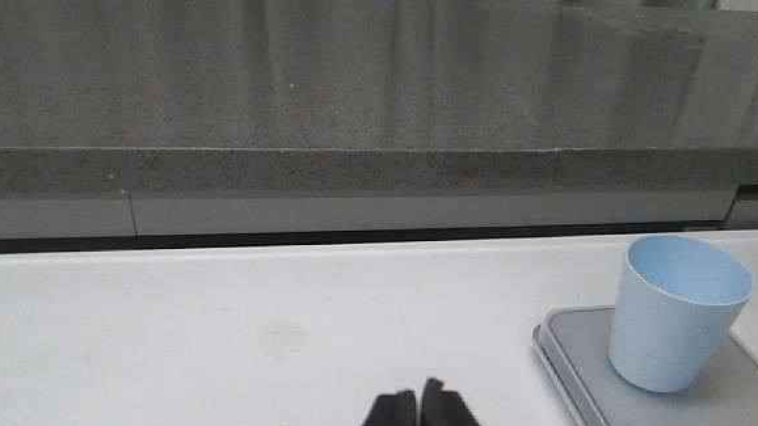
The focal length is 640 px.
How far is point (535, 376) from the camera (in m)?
0.477
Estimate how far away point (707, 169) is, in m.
0.626
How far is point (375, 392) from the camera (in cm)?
45.1
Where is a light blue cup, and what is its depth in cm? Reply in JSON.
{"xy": [694, 304], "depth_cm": 36.2}
